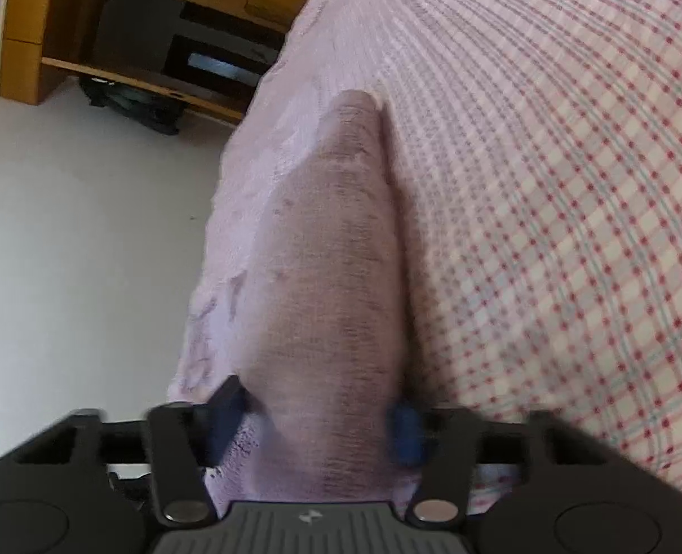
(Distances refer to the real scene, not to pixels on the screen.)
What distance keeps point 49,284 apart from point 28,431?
0.824m

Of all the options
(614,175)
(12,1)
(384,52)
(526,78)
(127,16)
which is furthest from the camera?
(127,16)

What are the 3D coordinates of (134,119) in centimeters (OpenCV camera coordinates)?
(-148.2, -116.8, 264.5)

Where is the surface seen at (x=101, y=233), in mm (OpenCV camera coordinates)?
(-1429, -277, 2221)

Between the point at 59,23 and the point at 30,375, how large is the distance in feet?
8.659

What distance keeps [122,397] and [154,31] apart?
337.0cm

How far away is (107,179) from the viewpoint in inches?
97.62

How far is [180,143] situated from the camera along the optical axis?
9.937ft

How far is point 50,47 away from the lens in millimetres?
2323

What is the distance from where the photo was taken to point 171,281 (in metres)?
2.276

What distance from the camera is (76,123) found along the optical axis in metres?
2.667

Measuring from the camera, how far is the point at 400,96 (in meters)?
0.236

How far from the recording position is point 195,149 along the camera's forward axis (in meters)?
3.073

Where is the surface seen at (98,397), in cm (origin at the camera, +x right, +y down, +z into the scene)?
(-113.6, 55.9, 168.3)

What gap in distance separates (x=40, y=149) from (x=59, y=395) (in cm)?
187.6

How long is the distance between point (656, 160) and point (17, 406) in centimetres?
212.7

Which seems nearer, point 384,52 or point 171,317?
point 384,52

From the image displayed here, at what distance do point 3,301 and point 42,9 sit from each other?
216.7cm

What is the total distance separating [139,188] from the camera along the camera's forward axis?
8.420 feet

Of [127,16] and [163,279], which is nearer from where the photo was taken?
[163,279]

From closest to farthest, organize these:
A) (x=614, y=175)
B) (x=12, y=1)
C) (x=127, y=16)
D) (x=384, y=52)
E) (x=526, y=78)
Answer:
(x=614, y=175) → (x=526, y=78) → (x=384, y=52) → (x=12, y=1) → (x=127, y=16)

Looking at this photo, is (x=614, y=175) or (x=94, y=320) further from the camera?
(x=94, y=320)

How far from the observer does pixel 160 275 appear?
2263mm
